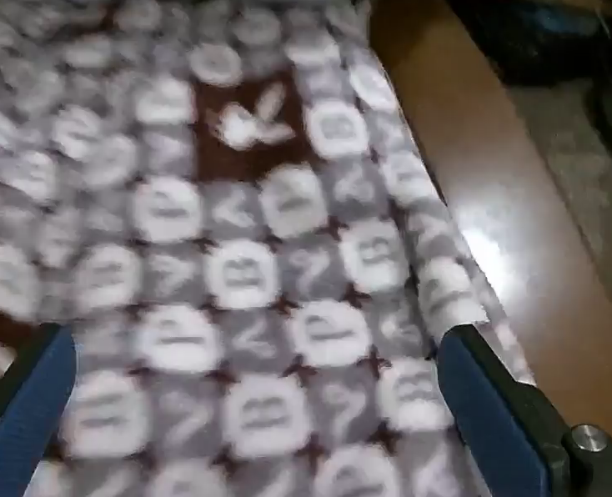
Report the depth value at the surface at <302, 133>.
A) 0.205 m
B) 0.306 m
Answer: A
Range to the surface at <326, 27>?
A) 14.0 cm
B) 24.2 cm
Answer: B
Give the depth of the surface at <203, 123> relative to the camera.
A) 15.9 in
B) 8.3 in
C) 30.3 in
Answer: B
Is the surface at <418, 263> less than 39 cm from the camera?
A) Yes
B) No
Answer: A
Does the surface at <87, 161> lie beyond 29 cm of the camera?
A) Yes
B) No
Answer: B
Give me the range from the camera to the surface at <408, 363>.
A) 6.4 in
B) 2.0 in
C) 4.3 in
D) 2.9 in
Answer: A
